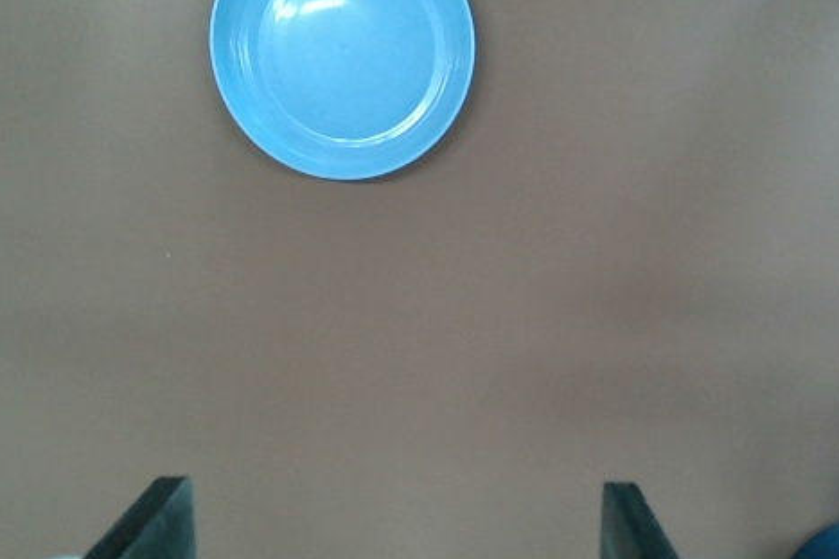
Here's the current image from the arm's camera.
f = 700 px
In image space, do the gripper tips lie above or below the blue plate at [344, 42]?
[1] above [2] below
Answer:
[2] below
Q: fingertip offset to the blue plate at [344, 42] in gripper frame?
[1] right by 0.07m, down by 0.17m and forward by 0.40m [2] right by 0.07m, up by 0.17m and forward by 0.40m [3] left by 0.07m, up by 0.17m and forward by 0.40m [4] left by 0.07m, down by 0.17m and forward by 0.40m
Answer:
[3] left by 0.07m, up by 0.17m and forward by 0.40m
